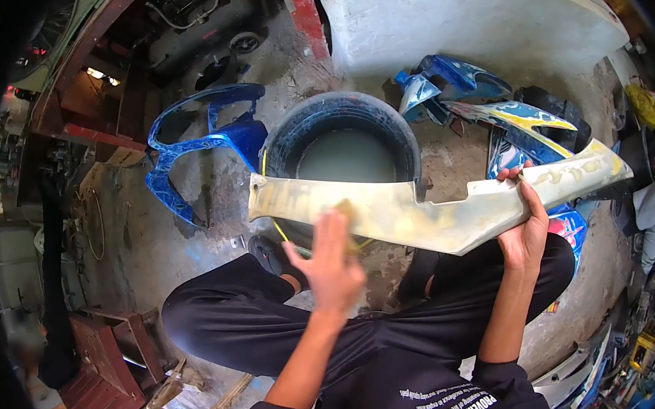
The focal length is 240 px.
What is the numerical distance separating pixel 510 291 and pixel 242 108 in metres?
0.956

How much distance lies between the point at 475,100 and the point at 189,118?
1092mm

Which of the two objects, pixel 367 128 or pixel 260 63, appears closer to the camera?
pixel 367 128

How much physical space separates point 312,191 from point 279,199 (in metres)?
0.074

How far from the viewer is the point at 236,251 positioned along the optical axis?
2.560 feet

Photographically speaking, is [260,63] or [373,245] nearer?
[373,245]

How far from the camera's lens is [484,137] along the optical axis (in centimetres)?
61.7

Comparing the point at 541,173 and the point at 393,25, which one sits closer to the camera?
the point at 541,173

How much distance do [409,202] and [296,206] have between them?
20.1 cm

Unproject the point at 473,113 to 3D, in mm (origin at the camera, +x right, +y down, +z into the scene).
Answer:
(423, -278, 563)

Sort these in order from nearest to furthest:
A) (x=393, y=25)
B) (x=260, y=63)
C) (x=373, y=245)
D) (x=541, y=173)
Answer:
(x=541, y=173) → (x=393, y=25) → (x=373, y=245) → (x=260, y=63)

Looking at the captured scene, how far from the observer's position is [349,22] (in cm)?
36.1

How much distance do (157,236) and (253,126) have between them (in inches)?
29.07

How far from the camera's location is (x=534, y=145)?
0.480 metres

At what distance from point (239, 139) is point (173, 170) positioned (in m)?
0.577

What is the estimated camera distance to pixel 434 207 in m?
0.296

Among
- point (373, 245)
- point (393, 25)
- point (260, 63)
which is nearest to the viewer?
point (393, 25)

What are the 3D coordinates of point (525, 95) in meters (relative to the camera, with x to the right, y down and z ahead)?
(0.674, -0.403, 0.536)

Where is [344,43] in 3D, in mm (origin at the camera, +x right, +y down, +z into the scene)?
(31, -364, 441)

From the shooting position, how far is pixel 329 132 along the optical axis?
0.610 m

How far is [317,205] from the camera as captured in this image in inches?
15.74

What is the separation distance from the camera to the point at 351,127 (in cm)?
60.6

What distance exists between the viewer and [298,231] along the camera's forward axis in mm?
470
